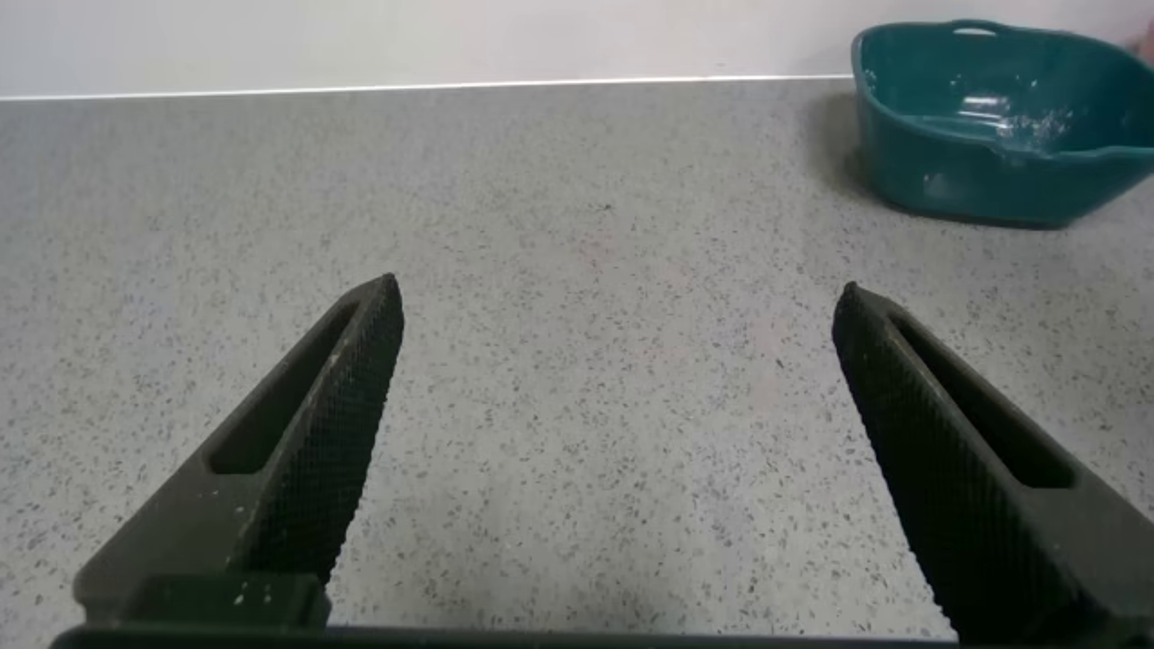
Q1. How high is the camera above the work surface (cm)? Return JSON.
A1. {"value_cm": 26.5}

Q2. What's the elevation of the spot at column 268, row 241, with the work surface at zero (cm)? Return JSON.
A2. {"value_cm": 0.0}

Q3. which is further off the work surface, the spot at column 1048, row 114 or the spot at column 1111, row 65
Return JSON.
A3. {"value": "spot at column 1111, row 65"}

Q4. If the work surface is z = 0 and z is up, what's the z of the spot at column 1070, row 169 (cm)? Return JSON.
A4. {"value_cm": 5.9}

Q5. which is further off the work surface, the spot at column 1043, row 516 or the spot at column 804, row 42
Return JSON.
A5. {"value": "spot at column 1043, row 516"}

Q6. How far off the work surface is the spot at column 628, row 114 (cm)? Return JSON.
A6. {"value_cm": 0.0}

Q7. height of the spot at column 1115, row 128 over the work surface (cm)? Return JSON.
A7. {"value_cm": 4.5}

